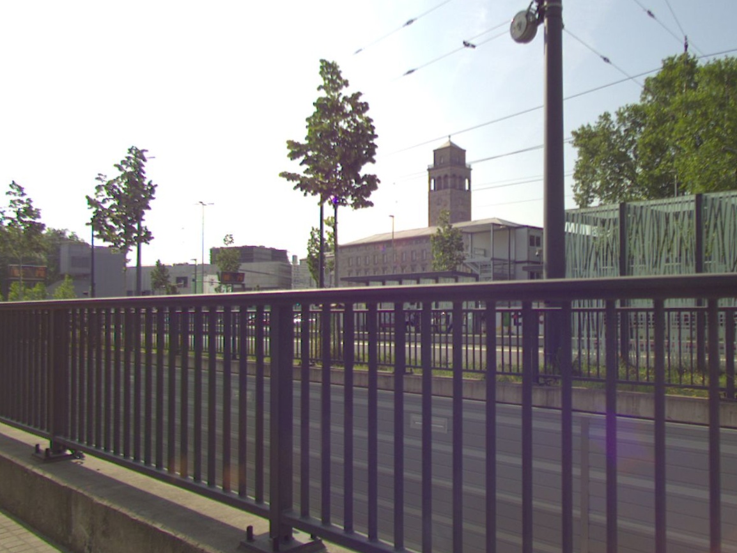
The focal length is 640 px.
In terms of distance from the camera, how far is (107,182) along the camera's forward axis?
2109 centimetres

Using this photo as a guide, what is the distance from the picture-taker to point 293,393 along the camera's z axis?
11619 mm

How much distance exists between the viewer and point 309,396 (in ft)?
37.0

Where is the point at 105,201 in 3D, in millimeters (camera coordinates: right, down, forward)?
(-7783, -2169, 20016)

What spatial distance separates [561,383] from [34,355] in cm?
647

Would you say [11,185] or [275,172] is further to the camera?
[11,185]

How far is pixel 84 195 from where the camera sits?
814 inches

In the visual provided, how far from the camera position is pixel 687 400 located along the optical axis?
664 cm

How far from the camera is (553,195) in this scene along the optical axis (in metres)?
9.80

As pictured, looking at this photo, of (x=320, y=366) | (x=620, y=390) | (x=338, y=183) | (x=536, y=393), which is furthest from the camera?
(x=338, y=183)

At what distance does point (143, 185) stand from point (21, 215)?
359 inches

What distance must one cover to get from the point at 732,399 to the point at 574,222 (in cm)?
478

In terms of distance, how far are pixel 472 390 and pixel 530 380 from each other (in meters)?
0.93

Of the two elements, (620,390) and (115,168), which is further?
(115,168)

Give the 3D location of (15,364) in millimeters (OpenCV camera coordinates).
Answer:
(-2517, 619, 4830)

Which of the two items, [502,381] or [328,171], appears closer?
[502,381]

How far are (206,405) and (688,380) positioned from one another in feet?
33.2

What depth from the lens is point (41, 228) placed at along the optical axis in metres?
27.8

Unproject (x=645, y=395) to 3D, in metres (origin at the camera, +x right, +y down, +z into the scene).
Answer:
(3.16, 1.32, 6.98)

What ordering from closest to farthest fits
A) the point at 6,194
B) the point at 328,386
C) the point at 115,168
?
the point at 328,386
the point at 115,168
the point at 6,194

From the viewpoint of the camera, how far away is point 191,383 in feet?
47.2

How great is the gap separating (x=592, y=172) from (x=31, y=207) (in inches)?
1702

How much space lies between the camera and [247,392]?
12.8m
